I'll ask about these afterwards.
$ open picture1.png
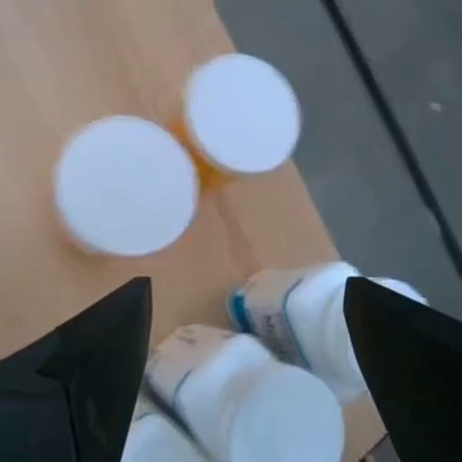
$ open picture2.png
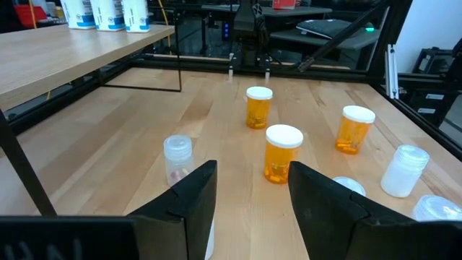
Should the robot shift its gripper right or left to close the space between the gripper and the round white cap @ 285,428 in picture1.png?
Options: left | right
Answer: right
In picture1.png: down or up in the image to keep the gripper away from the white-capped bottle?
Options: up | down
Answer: up
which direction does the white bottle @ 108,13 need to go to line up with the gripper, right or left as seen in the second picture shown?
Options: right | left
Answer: right
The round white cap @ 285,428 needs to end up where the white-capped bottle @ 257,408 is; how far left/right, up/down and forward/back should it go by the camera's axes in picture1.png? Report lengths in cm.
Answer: 0.9 cm left; 0.7 cm up; 0.2 cm back
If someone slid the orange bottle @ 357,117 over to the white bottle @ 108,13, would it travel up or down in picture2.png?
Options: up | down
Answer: up
